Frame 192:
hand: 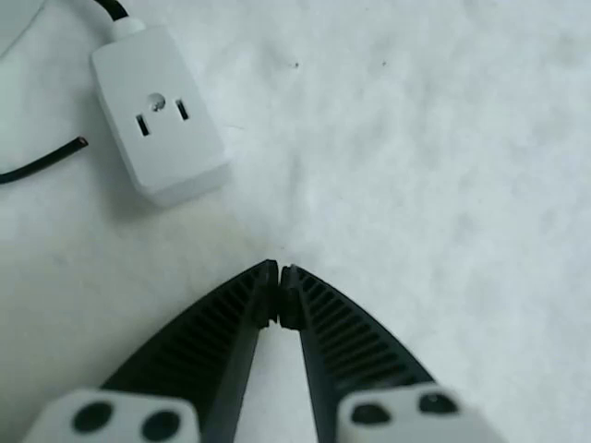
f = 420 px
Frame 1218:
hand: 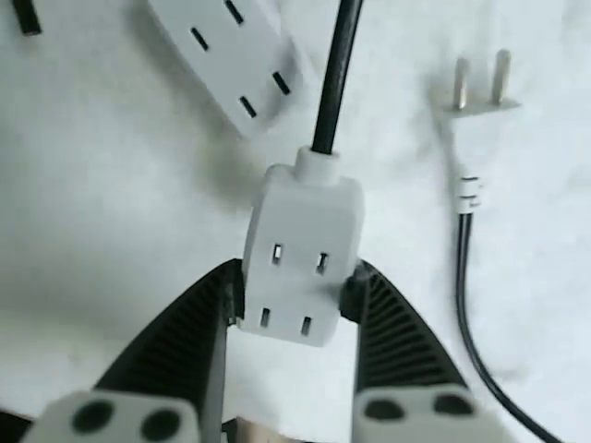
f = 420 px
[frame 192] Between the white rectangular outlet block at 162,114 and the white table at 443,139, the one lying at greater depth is the white table.
